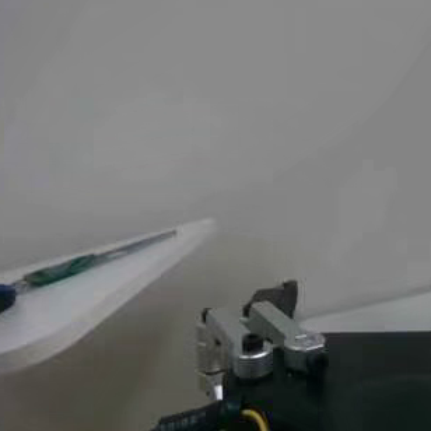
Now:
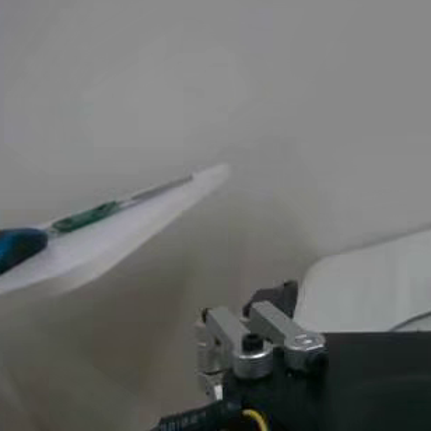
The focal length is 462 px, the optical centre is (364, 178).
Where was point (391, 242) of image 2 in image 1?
[377, 306]
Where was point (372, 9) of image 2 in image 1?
[370, 72]
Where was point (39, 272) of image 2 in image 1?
[2, 338]
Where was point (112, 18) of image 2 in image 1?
[110, 67]
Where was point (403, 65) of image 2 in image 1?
[398, 128]
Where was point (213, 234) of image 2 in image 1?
[194, 288]
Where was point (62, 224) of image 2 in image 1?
[34, 277]
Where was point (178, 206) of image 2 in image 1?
[159, 266]
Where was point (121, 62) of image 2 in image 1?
[115, 110]
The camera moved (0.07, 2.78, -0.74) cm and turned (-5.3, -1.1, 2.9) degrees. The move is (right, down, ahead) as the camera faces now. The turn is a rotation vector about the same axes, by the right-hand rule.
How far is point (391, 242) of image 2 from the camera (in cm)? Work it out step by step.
Same point in image 1: (377, 306)
Lens distortion: small
Without the rotation = (377, 306) rotated by (5.3, 1.1, -2.9) degrees = (391, 260)
Disparity in y = 260 - 242 = 18 px
Pixels from centre = 260 - 178 = 82 px
Depth = (focal length * move down - pixels from centre * move ahead) / disparity = (462 * 2.78 - 82 * (-0.74)) / 18 = (1284.36 - (-60.68)) / 18 = 1345.04 / 18 = 74.7 cm
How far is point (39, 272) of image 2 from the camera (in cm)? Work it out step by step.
Same point in image 1: (2, 338)
Lens distortion: too large to triangulate
Depth ~ 37.9 cm
